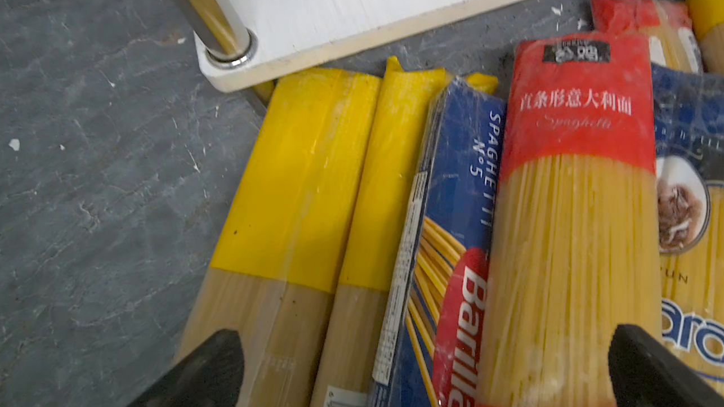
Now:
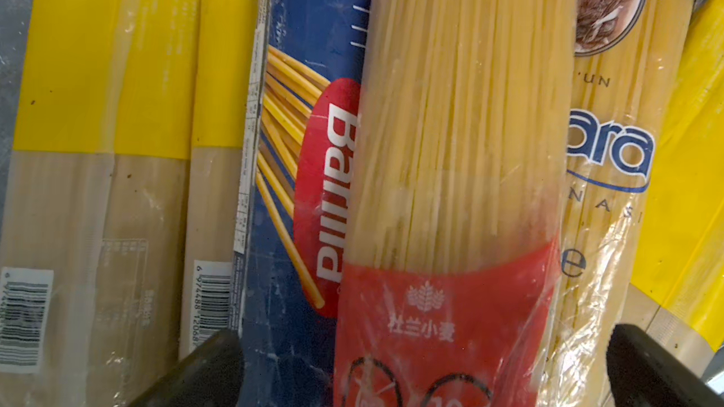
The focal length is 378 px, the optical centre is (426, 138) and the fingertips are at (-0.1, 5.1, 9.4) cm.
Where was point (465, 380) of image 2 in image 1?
out of view
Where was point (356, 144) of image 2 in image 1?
[487, 303]
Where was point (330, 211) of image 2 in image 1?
[460, 357]
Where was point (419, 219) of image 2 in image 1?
[548, 375]
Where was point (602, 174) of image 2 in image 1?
[690, 360]
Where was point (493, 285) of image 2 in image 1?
out of view
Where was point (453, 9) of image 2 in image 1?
[568, 211]
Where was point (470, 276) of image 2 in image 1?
out of view
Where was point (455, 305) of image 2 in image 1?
out of view
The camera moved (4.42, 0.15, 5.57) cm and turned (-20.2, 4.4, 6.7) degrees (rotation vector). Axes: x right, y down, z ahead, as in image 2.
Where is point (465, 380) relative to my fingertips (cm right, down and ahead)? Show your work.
In image 1: out of view, so can't triangulate
Depth ≈ 10.3 cm
Right of the camera ≈ 1.1 cm
Down from the camera ≈ 6.2 cm
From the fingertips = (right, down, depth) - fingertips = (1.1, 6.2, 10.3) - (-0.1, 5.1, 9.4) = (1.2, 1.1, 0.9) cm
Between the fingers? maybe
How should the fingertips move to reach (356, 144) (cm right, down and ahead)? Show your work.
In image 1: (487, 303)
Lens distortion: small
Without the rotation = (487, 303) rotated by (20.2, -4.4, -6.7) degrees = (463, 154)
Disparity in x = 463 - 356 = 107 px
Pixels from centre = 463 - 426 = 37 px
Depth = (focal length * move right - pixels from centre * move ahead) / disparity = (378 * 4.42 - 37 * 5.57) / 107 = (1670.76 - 206.09) / 107 = 1464.67 / 107 = 13.7 cm
Right of the camera = (x - centre x) * depth / focal length = (356 - 426) * 13.7 / 378 = -2.5 cm
Down from the camera = (y - centre y) * depth / focal length = (144 - 138) * 13.7 / 378 = 0.2 cm
From the fingertips = (right, down, depth) - fingertips = (-2.5, 0.2, 13.7) - (-0.1, 5.1, 9.4) = (-2.4, -4.9, 4.3) cm
Between the fingers? no
